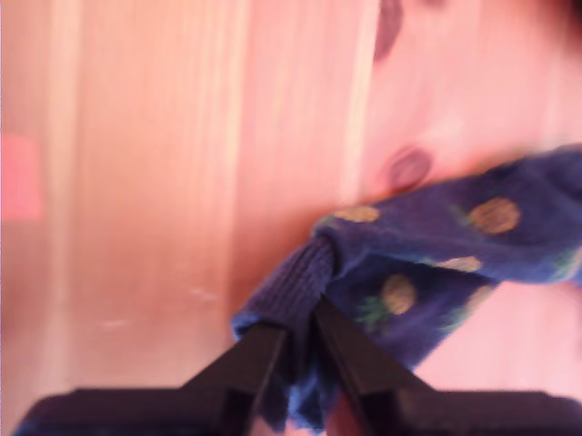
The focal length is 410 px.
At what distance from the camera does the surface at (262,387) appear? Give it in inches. 3.1 inches
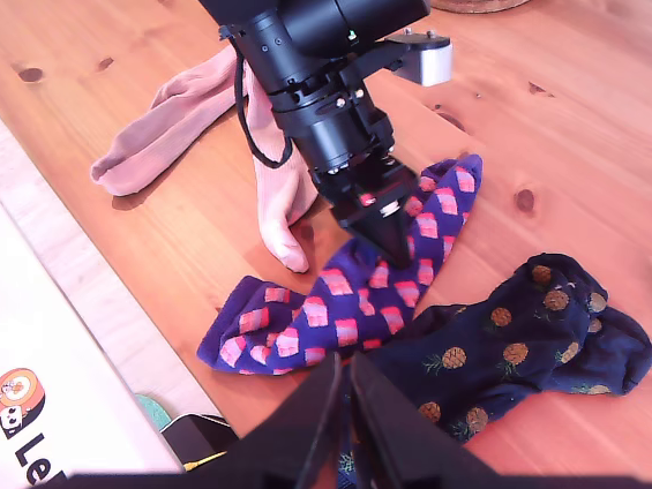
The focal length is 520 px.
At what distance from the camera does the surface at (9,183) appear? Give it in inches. 20.0 inches
